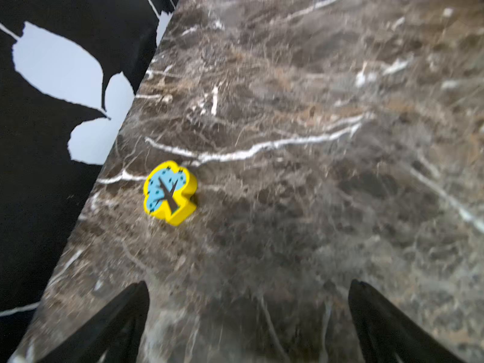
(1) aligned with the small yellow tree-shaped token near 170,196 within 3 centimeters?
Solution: nope
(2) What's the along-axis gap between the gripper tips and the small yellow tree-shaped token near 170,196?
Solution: ~9 centimeters
